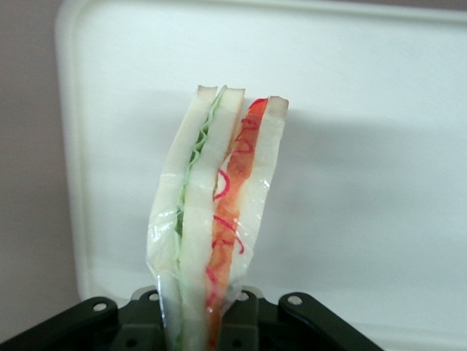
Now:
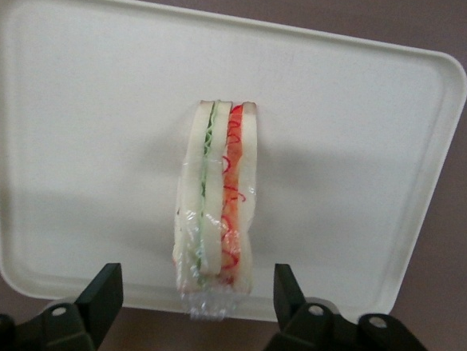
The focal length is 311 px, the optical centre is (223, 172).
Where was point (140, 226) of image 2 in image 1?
hidden
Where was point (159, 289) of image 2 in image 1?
hidden
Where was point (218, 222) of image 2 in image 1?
moved
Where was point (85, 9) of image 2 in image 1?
[180, 16]
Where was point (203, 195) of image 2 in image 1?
moved
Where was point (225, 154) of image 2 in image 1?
moved
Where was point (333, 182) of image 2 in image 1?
[461, 197]
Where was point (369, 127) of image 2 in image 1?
out of view
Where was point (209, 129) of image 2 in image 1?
moved
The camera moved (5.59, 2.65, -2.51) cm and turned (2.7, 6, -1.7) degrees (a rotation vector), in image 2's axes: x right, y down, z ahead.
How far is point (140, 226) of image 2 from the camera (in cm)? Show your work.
Match in image 1: hidden, so can't triangulate
Depth by eye ≈ 27.6 cm
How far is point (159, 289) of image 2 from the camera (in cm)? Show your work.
Match in image 1: hidden, so can't triangulate
Depth by eye ≈ 29.5 cm
